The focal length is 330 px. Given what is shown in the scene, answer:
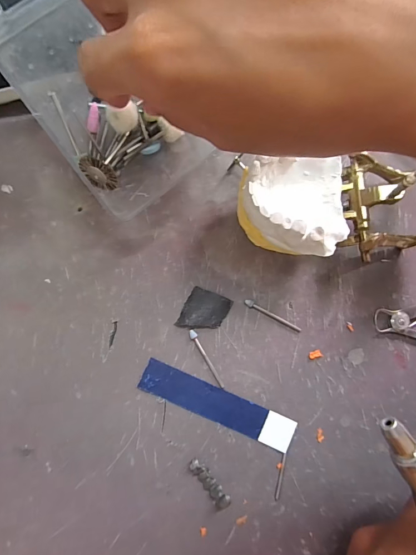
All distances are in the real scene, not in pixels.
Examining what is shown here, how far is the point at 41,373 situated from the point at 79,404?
0.100 feet

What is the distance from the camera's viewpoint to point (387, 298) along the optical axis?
232 mm

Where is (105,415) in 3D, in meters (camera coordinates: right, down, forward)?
(-0.064, 0.087, 0.200)

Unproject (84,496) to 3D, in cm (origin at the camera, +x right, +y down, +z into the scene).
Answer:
(-7.5, 13.3, 18.7)

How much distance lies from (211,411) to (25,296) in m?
0.140

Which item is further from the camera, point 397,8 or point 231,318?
point 231,318

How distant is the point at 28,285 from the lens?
0.214 metres

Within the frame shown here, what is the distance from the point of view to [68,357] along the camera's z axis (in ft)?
0.677

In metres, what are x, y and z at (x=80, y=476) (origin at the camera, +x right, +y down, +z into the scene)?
(-0.077, 0.121, 0.189)

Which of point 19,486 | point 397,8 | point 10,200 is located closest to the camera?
point 397,8

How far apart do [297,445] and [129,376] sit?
117mm

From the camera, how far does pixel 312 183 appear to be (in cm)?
21.8

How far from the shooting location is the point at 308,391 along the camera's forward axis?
8.38 inches

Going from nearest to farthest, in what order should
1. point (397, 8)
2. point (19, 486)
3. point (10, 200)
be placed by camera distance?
point (397, 8)
point (19, 486)
point (10, 200)

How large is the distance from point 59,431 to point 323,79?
21.9 centimetres

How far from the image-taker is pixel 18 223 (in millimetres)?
222

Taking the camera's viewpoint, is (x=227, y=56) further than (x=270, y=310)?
No

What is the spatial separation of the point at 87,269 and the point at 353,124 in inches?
6.68

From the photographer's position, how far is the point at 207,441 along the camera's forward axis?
0.659ft

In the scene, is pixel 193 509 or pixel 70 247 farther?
pixel 70 247

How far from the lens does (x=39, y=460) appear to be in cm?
19.0

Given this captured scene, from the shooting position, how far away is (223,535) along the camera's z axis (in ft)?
0.619

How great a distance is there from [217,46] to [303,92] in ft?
0.100
